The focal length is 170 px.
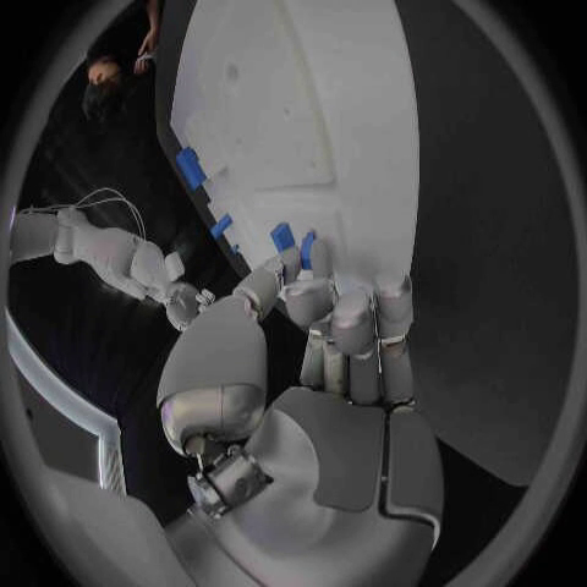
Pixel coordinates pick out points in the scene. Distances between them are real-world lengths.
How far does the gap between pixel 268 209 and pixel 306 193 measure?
5.8 centimetres

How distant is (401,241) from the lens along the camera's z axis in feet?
0.301

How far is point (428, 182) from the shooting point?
60 mm

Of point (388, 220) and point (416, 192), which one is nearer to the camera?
point (416, 192)

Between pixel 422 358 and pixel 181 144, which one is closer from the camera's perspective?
pixel 422 358

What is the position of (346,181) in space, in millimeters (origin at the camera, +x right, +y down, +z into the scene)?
(32, -57, 93)

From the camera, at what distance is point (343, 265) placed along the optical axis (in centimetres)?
14.1

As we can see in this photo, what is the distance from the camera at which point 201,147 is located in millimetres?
175

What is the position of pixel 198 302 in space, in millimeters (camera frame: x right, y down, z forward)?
(-249, 18, 381)

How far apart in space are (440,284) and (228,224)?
280mm

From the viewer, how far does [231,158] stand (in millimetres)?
153

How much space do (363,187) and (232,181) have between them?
0.171 meters

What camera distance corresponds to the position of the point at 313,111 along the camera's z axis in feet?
0.227

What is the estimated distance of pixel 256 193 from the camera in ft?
0.563

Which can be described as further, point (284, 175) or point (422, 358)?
point (422, 358)

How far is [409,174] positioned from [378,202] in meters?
0.025

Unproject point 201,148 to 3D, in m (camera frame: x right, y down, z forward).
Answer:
(-0.134, -0.164, 0.177)

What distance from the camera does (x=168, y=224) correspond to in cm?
54.2

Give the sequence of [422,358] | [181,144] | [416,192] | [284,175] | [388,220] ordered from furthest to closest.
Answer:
[181,144]
[422,358]
[284,175]
[388,220]
[416,192]

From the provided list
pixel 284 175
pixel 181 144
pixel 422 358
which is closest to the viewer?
pixel 284 175

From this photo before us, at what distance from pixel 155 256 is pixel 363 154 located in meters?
0.422

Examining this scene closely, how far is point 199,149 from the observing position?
0.601 ft

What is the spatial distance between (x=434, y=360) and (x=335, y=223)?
15.7 centimetres
